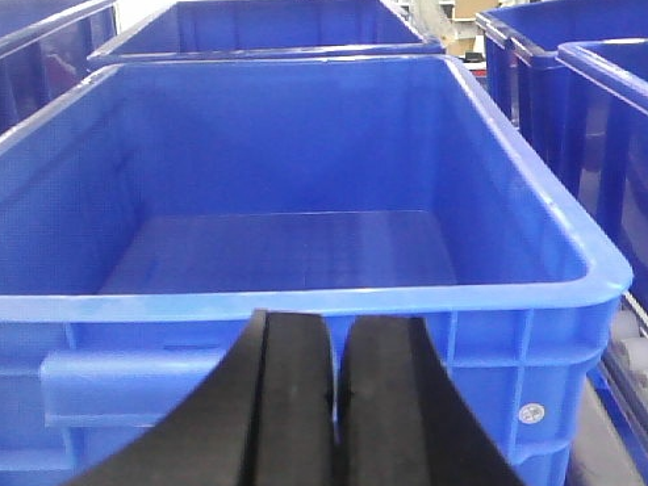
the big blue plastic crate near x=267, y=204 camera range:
0.645 metres
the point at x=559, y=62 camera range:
0.620 metres
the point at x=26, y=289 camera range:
0.414 metres
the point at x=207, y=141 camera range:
0.622 metres
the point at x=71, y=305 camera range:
0.224 metres
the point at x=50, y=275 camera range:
0.448 metres
